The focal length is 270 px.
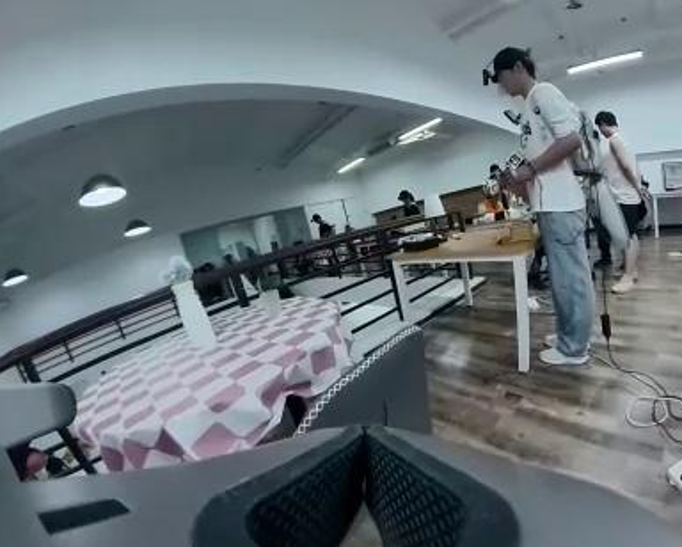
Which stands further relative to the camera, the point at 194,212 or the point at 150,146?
the point at 194,212

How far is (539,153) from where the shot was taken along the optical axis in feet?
3.464

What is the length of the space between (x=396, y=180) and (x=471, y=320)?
491.3cm

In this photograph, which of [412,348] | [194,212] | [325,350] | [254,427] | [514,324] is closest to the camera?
[412,348]

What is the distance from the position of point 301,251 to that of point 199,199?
5.139m

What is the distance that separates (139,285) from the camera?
5.117 m

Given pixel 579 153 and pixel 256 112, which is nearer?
pixel 579 153

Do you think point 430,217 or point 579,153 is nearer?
point 579,153

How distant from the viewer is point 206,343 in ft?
2.951

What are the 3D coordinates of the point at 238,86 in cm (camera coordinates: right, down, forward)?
(-69.5, -124.8, 157.2)

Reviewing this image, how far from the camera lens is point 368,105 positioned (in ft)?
7.776

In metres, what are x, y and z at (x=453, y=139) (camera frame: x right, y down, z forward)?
(2.469, -3.061, 5.414)

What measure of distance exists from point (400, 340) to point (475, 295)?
269.3 cm

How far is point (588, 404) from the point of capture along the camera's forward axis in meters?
0.873

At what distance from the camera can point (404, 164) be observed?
6104 mm

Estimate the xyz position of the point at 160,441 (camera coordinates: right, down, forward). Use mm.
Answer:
(-385, 339, 449)

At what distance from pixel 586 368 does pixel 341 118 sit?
5367mm

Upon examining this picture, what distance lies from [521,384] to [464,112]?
3.350 metres

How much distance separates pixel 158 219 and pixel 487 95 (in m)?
6.677

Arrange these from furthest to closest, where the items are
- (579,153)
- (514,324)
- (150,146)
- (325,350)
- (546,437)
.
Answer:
(150,146), (514,324), (579,153), (546,437), (325,350)

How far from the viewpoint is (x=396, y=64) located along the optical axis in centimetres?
240.1

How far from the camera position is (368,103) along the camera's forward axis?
7.664 feet

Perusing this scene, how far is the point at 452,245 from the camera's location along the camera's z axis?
172.4cm
